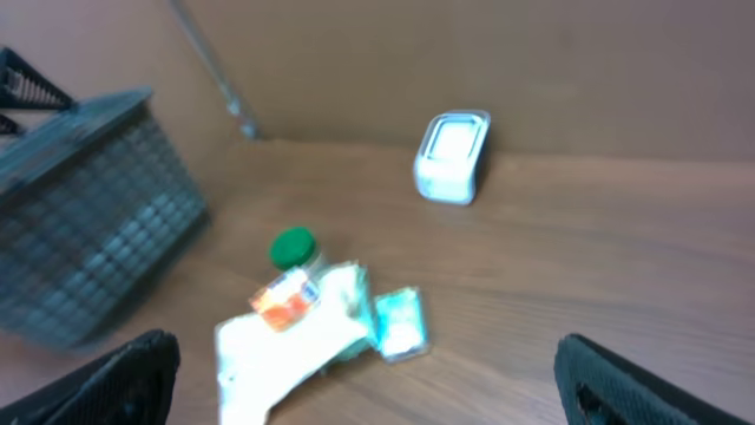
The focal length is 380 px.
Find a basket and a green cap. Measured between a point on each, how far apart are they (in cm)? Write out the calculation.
Basket: pixel (103, 214), depth ~ 60.2 cm
Green cap: pixel (295, 246), depth ~ 52.0 cm
Offset across the image ~ 32.6 cm
Depth offset = 60.2 - 52.0 = 8.2 cm
Straight-line distance = sqrt(offset across the image**2 + depth offset**2) = sqrt(32.6**2 + 8.2**2) = 33.6 cm
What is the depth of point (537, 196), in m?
0.56
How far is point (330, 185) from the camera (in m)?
0.76
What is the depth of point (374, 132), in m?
0.82
